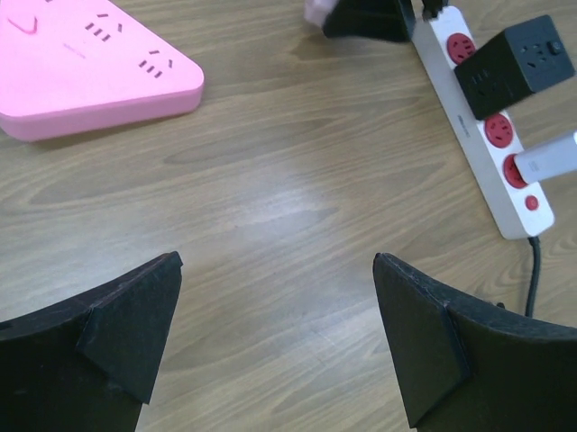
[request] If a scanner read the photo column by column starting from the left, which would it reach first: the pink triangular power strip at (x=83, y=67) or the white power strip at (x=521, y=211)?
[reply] the pink triangular power strip
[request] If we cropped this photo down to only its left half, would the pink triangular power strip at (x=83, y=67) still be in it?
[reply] yes
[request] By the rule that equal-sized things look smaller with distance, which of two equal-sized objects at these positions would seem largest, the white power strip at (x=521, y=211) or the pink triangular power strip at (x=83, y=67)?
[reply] the pink triangular power strip
